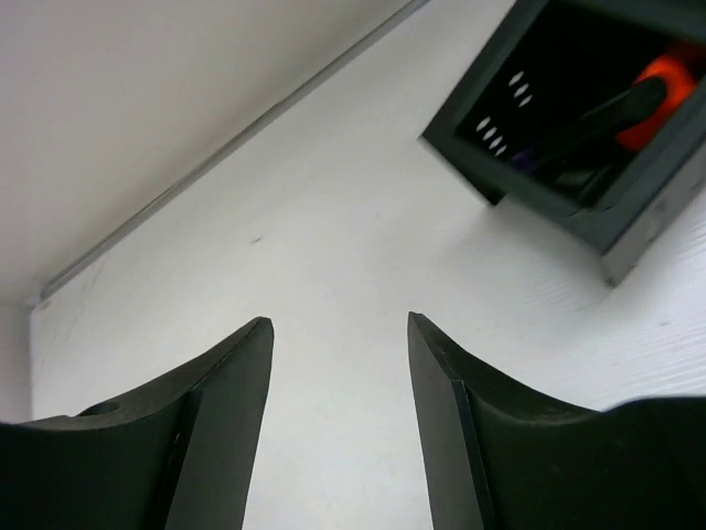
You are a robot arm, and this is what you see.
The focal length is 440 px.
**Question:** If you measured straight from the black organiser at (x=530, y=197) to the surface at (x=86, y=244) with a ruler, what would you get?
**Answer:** Around 64.9 centimeters.

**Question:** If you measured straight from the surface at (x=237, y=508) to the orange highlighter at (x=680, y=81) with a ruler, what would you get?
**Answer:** Around 22.4 centimeters.

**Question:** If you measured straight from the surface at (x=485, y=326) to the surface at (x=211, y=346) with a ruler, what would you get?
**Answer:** Around 29.8 centimeters.

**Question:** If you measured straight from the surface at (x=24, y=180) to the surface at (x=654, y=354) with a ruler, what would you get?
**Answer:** Around 61.7 centimeters.

